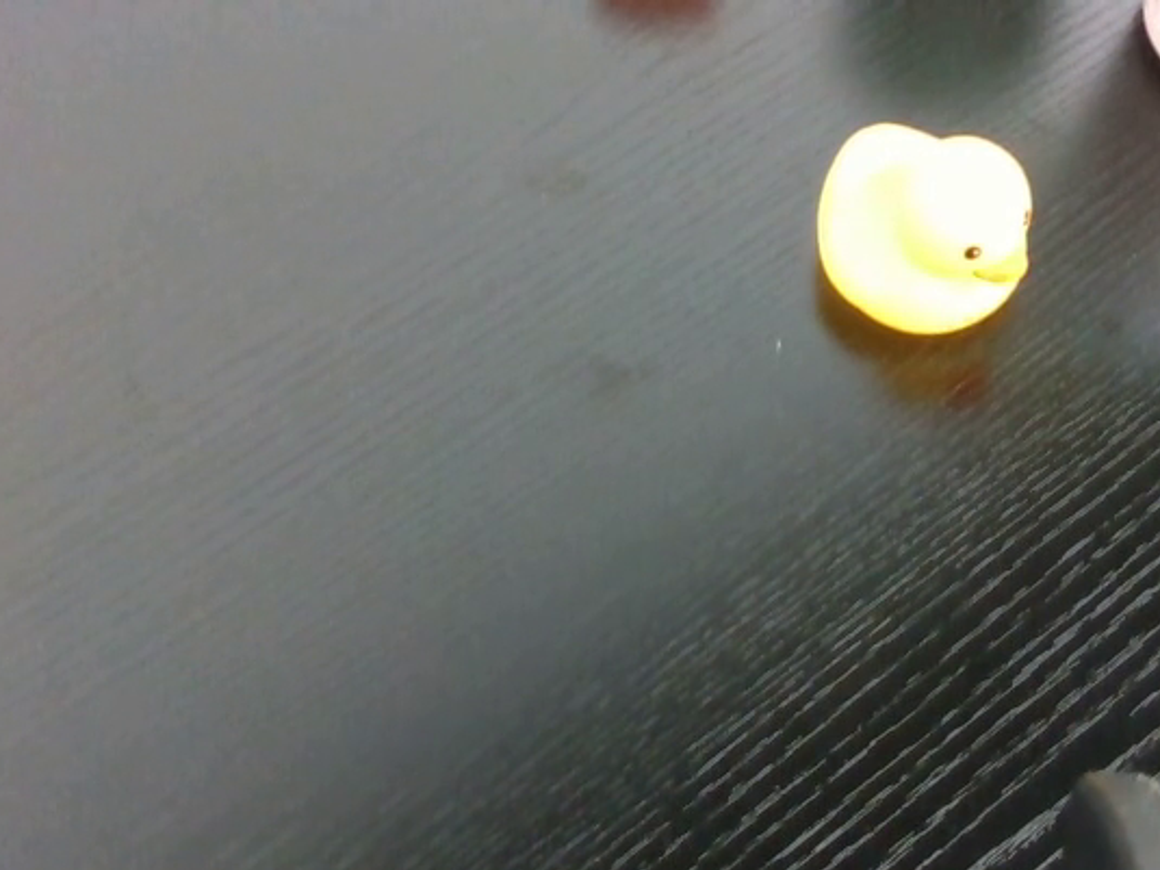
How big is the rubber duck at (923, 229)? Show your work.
True size ≈ 4.4 cm
Edge pixels: (909, 332), (937, 137)
Size in the image = √((937 - 909)² + (332 - 137)²) = 197 px
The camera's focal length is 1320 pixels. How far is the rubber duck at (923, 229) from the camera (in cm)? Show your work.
Depth = focal length × true size / size in the image = 1320 × 4.4 / 197 = 29.5 cm
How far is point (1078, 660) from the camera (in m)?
0.28
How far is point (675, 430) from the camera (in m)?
0.31
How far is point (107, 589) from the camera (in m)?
0.30
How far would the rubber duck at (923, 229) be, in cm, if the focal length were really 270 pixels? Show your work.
Depth = focal length × true size / size in the image = 270 × 4.4 / 197 = 6.0 cm
